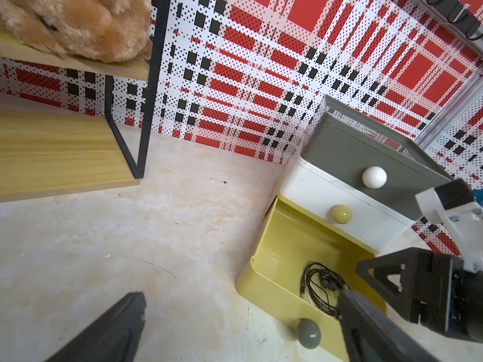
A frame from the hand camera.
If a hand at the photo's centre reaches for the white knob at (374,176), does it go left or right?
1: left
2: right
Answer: 2
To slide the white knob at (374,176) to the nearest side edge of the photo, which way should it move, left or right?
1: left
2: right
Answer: 2
